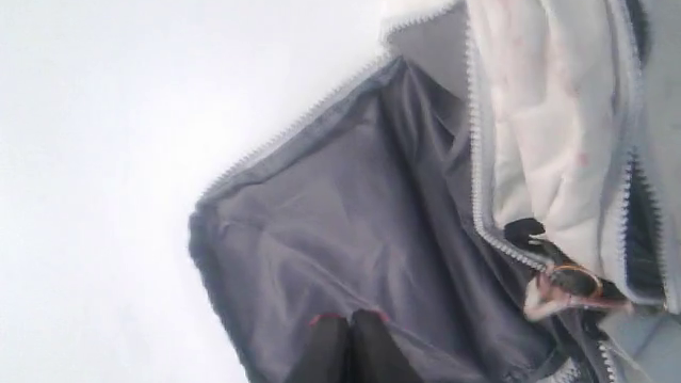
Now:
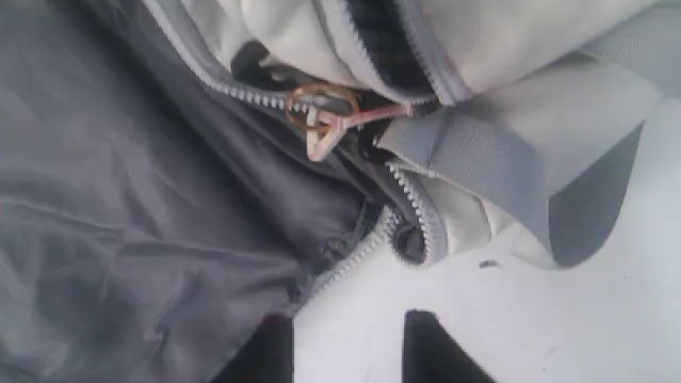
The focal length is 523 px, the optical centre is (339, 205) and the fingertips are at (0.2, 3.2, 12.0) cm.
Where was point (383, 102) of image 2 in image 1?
[617, 295]
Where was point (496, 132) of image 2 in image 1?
out of view
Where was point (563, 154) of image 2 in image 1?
out of view
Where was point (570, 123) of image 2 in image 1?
out of view
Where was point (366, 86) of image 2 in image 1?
[609, 279]
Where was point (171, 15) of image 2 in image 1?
[483, 187]
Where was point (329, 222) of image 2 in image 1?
[519, 354]
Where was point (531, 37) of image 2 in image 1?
out of view
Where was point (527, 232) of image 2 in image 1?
out of view
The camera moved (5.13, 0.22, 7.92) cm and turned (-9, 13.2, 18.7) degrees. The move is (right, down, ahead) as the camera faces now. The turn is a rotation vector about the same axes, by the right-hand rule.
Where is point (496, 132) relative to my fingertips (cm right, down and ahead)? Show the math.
In image 1: out of view, so can't triangulate
Depth ≈ 20.8 cm
Right of the camera = (x − centre x) × depth / focal length = (496 − 339) × 20.8 / 523 = 6.2 cm
Down from the camera = (y − centre y) × depth / focal length = (132 − 205) × 20.8 / 523 = -2.9 cm
Offset = (right, down, depth) − fingertips = (6.2, -2.9, 20.8) − (0.2, 3.2, 12.0) = (6.0, -6.1, 8.8) cm
Between the fingers? no
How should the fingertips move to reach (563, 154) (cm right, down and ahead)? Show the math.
In image 1: out of view, so can't triangulate
Depth ≈ 22.0 cm
Right of the camera = (x − centre x) × depth / focal length = (563 − 339) × 22.0 / 523 = 9.4 cm
Down from the camera = (y − centre y) × depth / focal length = (154 − 205) × 22.0 / 523 = -2.1 cm
Offset = (right, down, depth) − fingertips = (9.4, -2.1, 22.0) − (0.2, 3.2, 12.0) = (9.2, -5.3, 10.0) cm
Between the fingers? no
